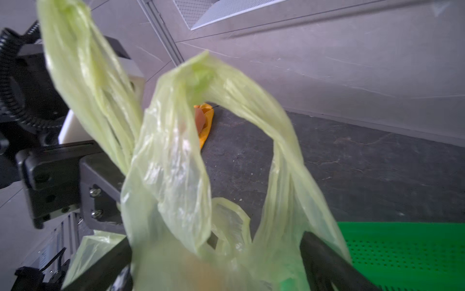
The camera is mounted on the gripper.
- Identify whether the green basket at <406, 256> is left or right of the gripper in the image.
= right
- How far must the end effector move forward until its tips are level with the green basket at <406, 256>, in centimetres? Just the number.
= 5.9
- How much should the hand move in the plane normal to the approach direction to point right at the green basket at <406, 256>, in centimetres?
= 21.8 right, 11.0 down
